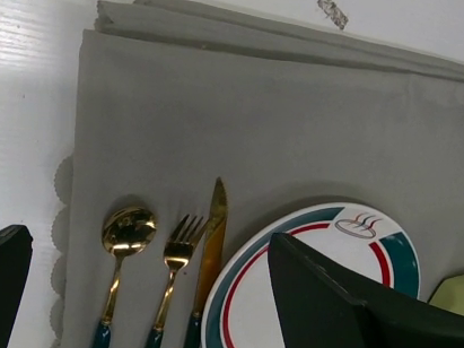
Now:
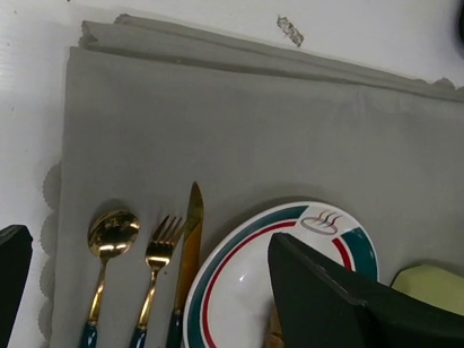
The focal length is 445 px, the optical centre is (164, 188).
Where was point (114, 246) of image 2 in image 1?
[129, 246]
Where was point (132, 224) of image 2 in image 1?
[149, 222]
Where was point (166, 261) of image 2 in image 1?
[185, 262]
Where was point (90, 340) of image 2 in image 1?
[104, 340]
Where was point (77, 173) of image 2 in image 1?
[90, 167]
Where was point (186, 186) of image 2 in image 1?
[209, 183]
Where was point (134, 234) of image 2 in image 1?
[151, 233]
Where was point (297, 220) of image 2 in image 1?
[331, 222]
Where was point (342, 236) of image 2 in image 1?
[381, 241]
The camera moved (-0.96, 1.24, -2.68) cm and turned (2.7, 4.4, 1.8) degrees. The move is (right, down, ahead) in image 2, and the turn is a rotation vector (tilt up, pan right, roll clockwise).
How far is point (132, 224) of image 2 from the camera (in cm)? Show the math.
In image 1: (149, 222)
Lens distortion: small
Without the rotation = (149, 222) rotated by (-2.7, -4.4, -1.8) degrees = (116, 244)
Disparity in y = 244 - 224 = 20 px
Pixels from centre = 244 - 188 = 56 px
Depth = (focal length × move down - pixels from centre × move ahead) / disparity = (445 × 1.24 - 56 × (-2.68)) / 20 = (551.8 - (-150.08)) / 20 = 701.88 / 20 = 35.1 cm
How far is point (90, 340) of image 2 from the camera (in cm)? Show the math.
In image 1: (104, 340)
Lens distortion: small
Without the rotation = (104, 340) rotated by (-2.7, -4.4, -1.8) degrees = (73, 368)
Disparity in y = 368 - 340 = 28 px
Pixels from centre = 368 - 188 = 180 px
Depth = (focal length × move down - pixels from centre × move ahead) / disparity = (445 × 1.24 - 180 × (-2.68)) / 28 = (551.8 - (-482.4)) / 28 = 1034.2 / 28 = 36.9 cm
